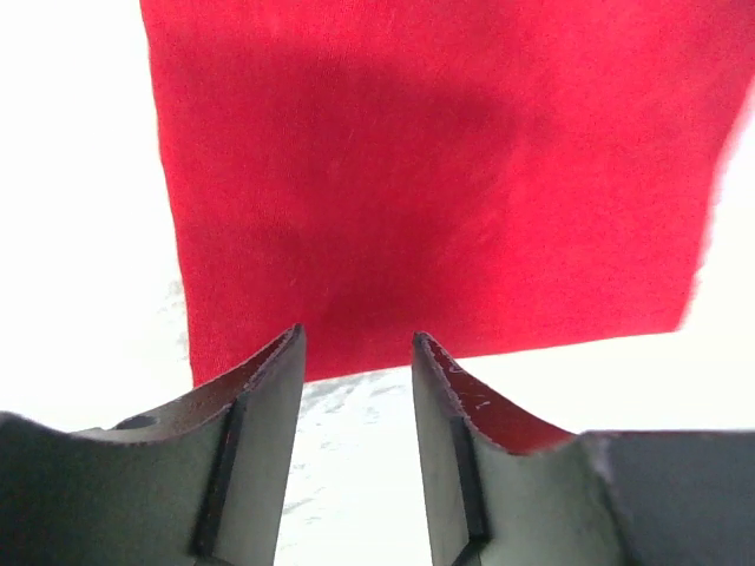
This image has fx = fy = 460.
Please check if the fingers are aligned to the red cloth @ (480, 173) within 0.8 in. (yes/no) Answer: no
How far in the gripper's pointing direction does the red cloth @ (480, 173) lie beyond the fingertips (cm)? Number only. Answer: 7.1
